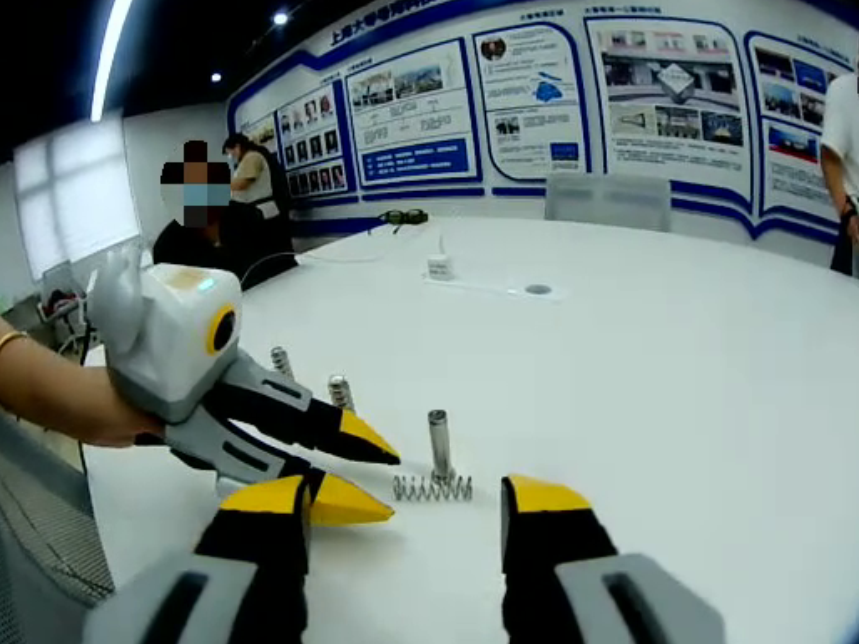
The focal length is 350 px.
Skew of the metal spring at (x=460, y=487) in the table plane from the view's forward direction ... 83 deg
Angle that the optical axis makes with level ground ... 25 deg
